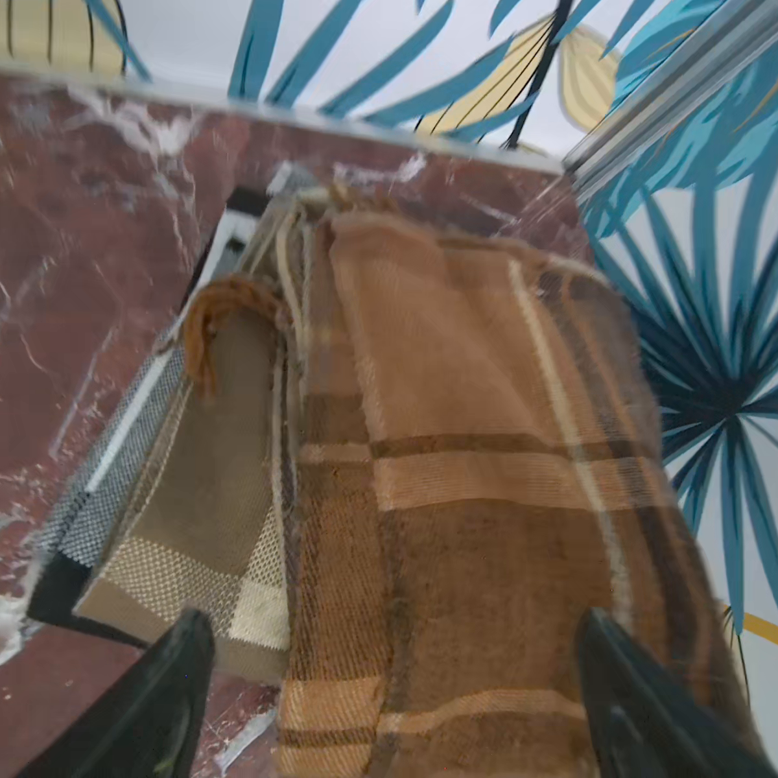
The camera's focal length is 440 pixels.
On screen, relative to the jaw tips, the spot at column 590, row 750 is lower.
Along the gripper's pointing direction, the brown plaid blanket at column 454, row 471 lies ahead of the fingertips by 11 cm.
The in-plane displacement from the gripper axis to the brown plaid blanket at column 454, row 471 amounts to 3 cm to the right and 4 cm down.
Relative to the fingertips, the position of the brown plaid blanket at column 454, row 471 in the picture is higher.
